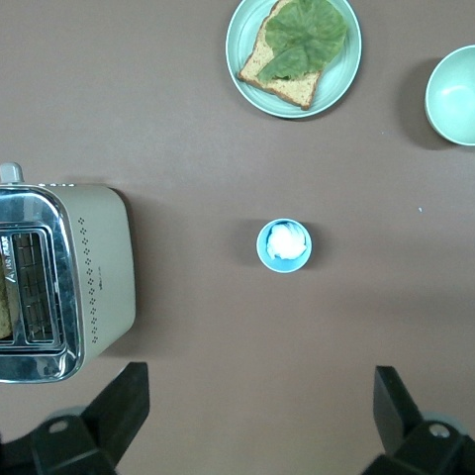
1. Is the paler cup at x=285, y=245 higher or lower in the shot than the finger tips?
higher
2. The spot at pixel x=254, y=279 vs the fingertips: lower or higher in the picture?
higher
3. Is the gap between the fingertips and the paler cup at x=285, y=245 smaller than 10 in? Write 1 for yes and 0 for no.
0
